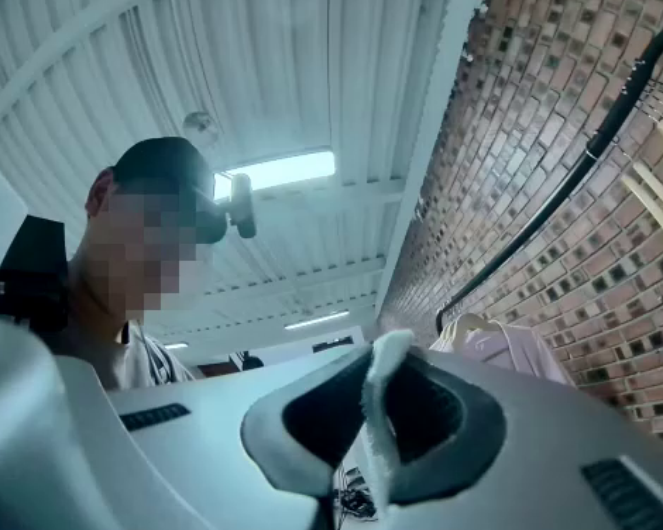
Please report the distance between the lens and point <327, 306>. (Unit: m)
roughly 4.38m
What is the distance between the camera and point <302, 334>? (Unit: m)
roughly 4.72m
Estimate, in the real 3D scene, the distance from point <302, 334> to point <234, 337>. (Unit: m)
roughly 1.45m
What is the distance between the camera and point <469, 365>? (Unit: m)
roughly 0.07m
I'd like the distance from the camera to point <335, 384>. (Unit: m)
roughly 0.08m
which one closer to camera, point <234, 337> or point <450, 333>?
point <450, 333>
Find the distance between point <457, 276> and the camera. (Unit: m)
roughly 1.21m
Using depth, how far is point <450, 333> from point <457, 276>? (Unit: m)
roughly 0.78m
